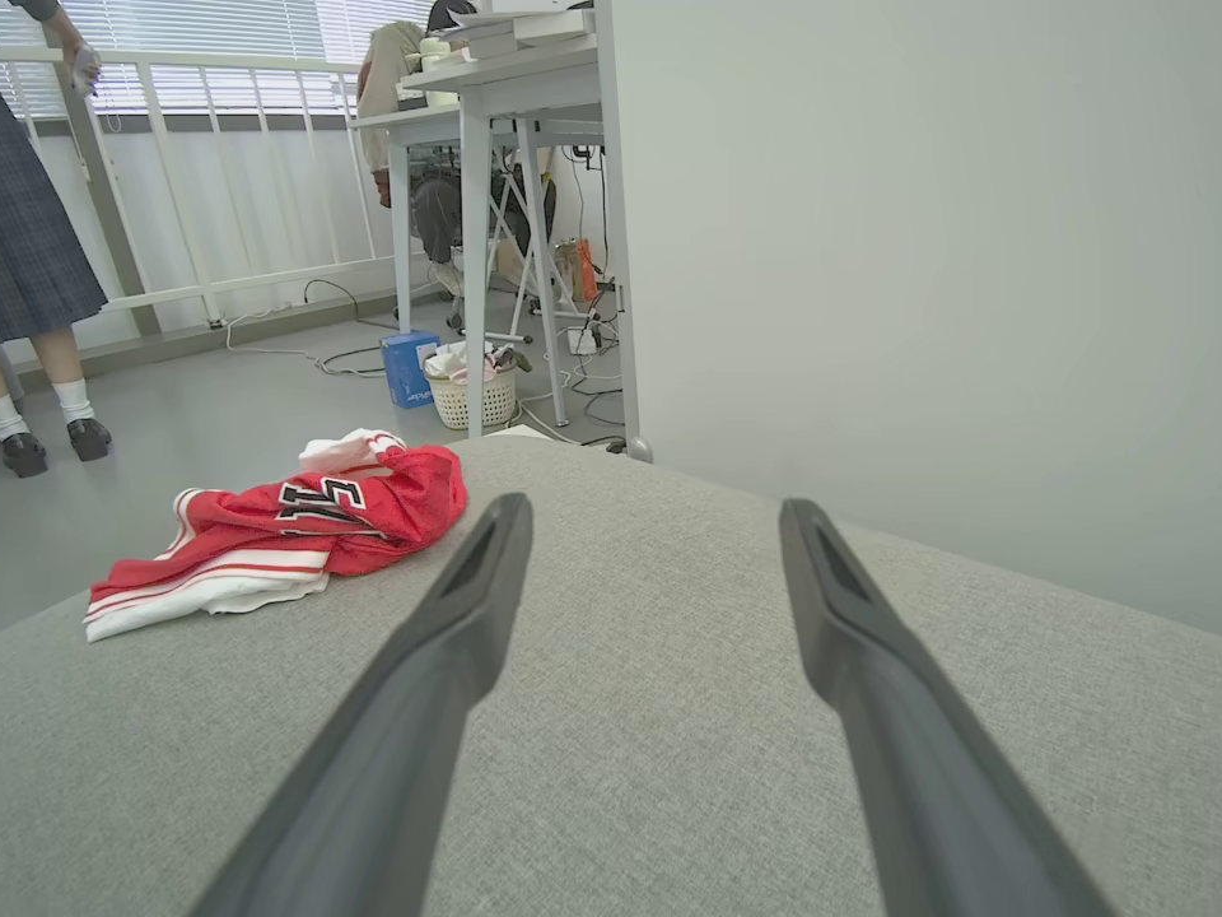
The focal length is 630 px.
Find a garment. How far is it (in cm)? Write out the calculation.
Pixel: (290, 535)
Edge pixels: (89, 600), (460, 464)
Span in pixels = sqrt((460 - 89)^2 + (600 - 464)^2) = 395 px
True span: about 25.1 cm
Distance from the camera = focal length * true span / span in pixels = 630 * 25.1 / 395 = 40.0 cm
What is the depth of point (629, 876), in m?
0.215
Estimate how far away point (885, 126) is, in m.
0.518
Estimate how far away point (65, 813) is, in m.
0.264
